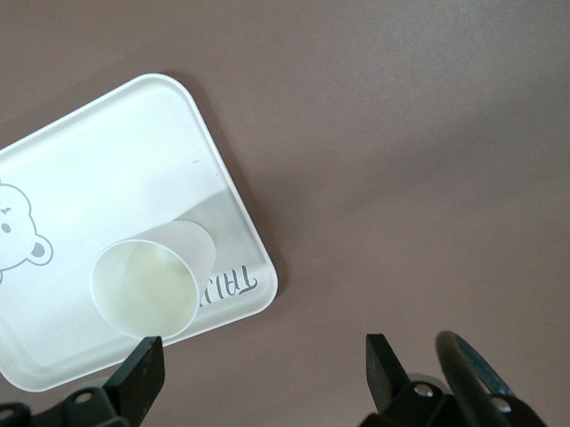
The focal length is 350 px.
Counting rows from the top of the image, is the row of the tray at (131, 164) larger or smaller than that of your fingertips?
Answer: smaller
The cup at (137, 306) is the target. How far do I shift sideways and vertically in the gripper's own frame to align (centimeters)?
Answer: 10.4 centimeters left, then 2.3 centimeters down
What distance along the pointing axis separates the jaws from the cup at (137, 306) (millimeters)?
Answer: 101 millimeters
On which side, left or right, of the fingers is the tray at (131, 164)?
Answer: left
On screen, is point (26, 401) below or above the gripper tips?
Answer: below
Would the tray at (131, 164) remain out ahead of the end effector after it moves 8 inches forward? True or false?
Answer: false
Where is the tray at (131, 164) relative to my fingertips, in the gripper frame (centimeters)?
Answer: 12.1 centimeters left, then 8.8 centimeters up, then 14.2 centimeters forward
